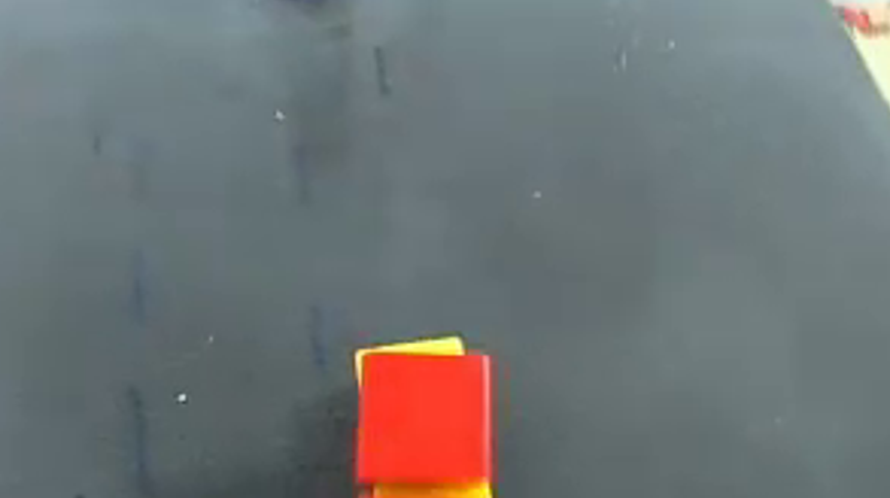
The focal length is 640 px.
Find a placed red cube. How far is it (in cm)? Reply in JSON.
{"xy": [423, 402], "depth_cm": 14.5}
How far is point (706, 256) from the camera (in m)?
0.297
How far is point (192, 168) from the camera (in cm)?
30.9
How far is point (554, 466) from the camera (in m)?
0.258
